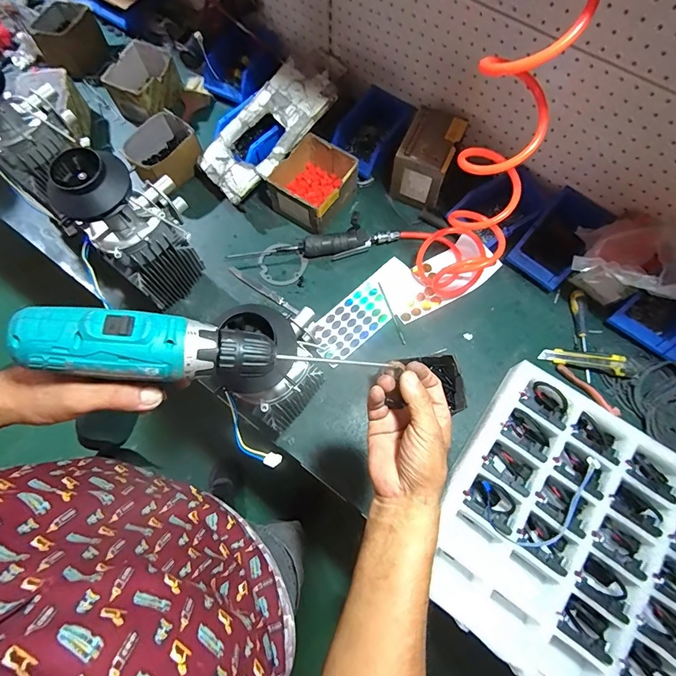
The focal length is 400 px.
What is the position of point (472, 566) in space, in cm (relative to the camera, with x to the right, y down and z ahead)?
(21.6, 36.6, 64.1)

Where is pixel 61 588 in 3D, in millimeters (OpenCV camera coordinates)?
(-143, 129, 207)

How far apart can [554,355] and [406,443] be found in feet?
1.792

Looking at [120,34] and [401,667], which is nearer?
[401,667]

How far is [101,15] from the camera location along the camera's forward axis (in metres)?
1.041

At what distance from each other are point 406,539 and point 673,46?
0.741 metres

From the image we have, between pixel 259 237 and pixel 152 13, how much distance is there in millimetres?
715

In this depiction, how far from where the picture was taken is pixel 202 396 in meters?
1.362

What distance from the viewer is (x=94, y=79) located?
101.5cm

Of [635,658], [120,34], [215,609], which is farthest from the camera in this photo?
[120,34]

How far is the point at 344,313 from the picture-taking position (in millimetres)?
827

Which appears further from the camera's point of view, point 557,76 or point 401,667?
point 557,76

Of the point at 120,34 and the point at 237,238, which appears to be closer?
the point at 237,238

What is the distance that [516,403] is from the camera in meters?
0.705

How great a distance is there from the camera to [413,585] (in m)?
0.348

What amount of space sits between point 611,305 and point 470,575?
581 mm

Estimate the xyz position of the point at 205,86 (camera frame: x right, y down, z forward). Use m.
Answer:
(-0.326, -0.617, 0.983)

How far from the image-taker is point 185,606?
0.240 metres

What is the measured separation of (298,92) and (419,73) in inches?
10.03

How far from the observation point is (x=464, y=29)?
71.5 centimetres

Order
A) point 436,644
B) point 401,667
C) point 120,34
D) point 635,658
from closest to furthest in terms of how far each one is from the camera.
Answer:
point 401,667
point 635,658
point 120,34
point 436,644

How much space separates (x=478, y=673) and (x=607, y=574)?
1015 mm

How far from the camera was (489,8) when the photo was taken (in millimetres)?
665
